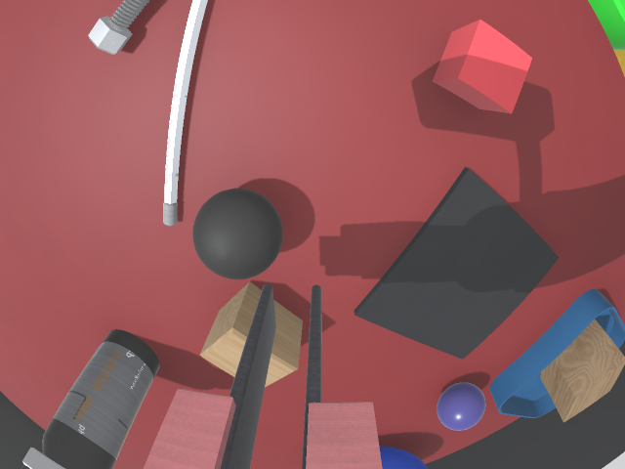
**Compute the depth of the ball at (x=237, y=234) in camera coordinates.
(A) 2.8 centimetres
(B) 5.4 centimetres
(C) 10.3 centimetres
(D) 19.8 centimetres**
C

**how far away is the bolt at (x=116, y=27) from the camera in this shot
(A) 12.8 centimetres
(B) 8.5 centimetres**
B

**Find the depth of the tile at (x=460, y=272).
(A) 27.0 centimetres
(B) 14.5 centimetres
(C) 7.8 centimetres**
B

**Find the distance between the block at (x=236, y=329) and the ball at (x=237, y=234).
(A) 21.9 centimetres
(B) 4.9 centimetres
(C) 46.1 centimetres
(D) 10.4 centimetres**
B

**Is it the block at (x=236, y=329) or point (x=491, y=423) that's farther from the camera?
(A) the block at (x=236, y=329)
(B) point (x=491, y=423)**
B

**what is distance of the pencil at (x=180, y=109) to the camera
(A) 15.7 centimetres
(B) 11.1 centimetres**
B

